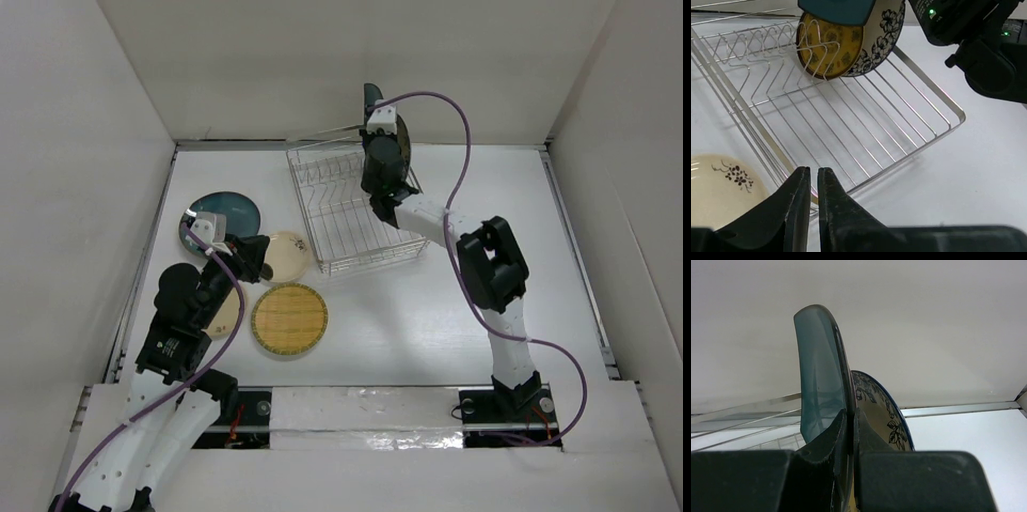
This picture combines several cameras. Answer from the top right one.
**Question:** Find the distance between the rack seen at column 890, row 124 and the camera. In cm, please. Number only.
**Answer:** 61.7

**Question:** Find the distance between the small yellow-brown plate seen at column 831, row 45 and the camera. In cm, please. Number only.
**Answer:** 57.9

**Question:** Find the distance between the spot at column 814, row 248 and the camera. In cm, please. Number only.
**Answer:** 41.8

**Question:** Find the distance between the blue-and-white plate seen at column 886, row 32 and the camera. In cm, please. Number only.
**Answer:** 54.5

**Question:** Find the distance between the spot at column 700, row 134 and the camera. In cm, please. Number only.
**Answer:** 44.7

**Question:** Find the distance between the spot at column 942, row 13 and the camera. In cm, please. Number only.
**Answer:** 31.0

